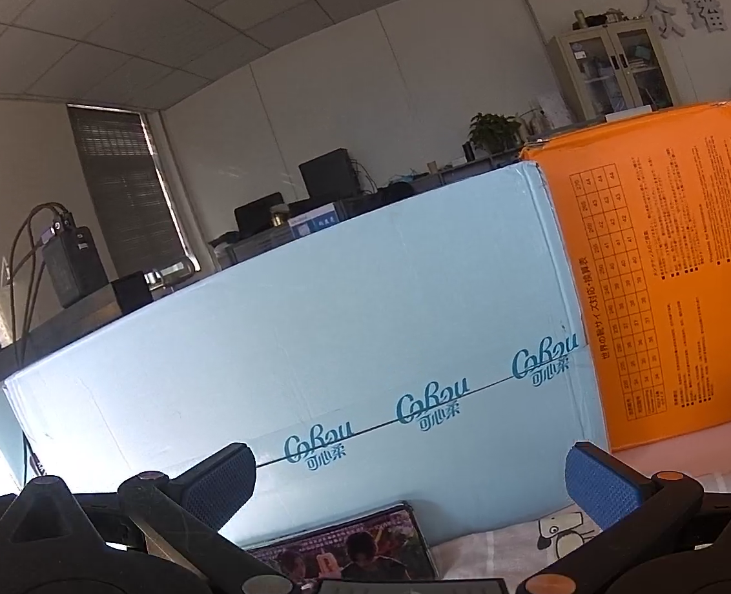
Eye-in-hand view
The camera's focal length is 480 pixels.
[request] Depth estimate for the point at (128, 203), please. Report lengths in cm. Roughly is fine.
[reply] Around 341 centimetres.
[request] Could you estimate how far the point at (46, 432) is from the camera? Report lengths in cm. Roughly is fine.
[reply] I'd say 32 centimetres.
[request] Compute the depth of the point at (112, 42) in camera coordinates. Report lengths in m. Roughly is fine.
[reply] Depth: 2.37 metres.
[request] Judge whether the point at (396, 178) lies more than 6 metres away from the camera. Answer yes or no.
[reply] no
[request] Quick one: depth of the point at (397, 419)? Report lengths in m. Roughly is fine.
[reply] The depth is 0.32 metres.
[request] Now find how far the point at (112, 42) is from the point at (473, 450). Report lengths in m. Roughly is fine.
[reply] Best guess: 3.12 metres.
